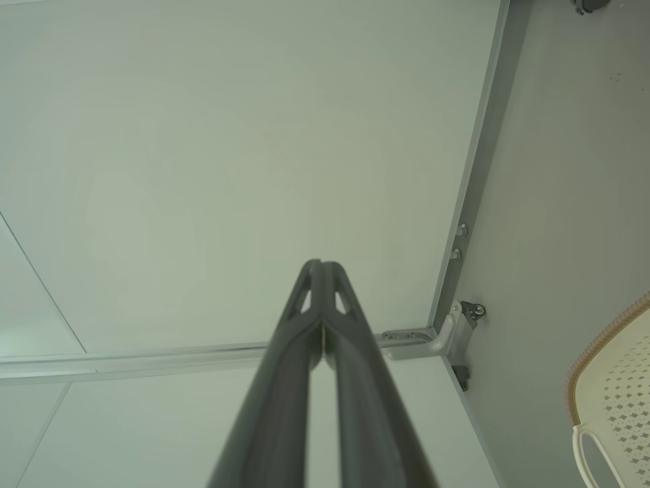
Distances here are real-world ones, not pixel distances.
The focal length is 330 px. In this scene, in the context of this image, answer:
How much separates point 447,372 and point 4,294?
1288mm

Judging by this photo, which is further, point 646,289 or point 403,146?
point 403,146

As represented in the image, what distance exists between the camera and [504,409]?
2.878ft

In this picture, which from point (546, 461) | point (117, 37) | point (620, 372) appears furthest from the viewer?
point (546, 461)

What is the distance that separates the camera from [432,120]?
76.8cm

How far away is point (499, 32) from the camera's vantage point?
67.9 cm

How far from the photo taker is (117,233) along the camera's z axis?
82.4 centimetres

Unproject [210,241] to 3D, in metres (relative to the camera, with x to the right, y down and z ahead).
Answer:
(-0.307, -0.006, 0.873)

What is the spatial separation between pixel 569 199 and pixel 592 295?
177 millimetres

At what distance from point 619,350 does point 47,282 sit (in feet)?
4.05

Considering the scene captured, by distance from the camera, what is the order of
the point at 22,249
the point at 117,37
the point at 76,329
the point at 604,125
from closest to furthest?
the point at 604,125 < the point at 117,37 < the point at 22,249 < the point at 76,329

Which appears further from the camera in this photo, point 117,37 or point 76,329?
point 76,329

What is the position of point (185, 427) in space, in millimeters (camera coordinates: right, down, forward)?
(-365, 481, 846)

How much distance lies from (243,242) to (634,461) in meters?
0.82

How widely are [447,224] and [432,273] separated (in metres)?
0.17

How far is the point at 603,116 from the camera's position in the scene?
0.54 m

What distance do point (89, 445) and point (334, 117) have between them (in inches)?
39.97

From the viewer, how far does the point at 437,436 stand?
0.83 metres

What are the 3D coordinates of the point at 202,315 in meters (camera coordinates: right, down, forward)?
(-0.378, 0.222, 1.009)

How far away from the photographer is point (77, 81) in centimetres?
63.2

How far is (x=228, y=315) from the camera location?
102.2 centimetres

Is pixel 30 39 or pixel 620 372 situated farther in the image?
pixel 30 39

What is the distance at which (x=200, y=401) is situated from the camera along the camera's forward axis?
0.91m
